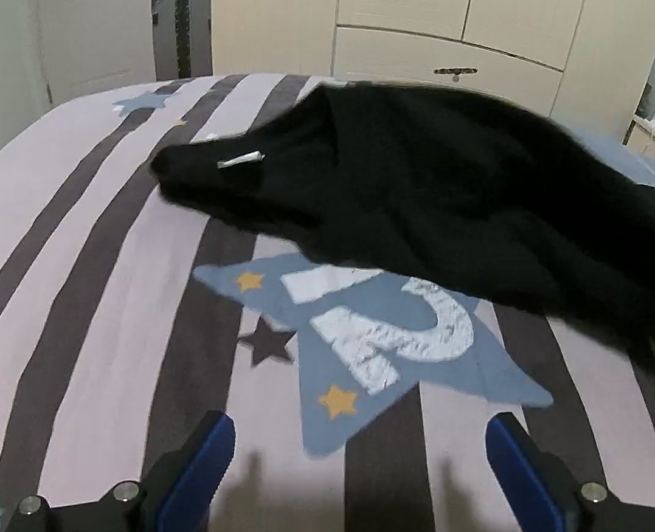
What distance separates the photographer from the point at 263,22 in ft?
2.946

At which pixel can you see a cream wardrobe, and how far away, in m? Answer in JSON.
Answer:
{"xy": [450, 3], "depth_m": 0.864}

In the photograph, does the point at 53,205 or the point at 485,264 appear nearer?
the point at 485,264

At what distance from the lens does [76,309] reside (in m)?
0.195

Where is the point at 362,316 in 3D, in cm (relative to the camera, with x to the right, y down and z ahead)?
(1.9, 2.7, 20.2)

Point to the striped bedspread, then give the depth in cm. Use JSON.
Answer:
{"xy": [68, 291], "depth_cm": 20.6}

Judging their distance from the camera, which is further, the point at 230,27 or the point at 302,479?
the point at 230,27

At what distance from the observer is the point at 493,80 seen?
1.026 m

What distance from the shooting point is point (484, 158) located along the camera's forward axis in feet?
0.701

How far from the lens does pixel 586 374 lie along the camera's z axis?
177mm

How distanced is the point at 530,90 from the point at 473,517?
4.274ft

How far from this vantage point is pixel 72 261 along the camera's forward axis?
0.226 m

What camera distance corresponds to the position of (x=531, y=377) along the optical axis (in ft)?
0.580

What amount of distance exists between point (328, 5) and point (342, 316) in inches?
40.12

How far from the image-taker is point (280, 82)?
503mm

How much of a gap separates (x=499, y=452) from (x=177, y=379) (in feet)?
0.479

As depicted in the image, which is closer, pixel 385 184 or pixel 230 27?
pixel 385 184

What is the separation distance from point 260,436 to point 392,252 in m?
0.132

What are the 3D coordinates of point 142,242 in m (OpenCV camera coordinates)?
(-0.128, -0.019, 0.240)
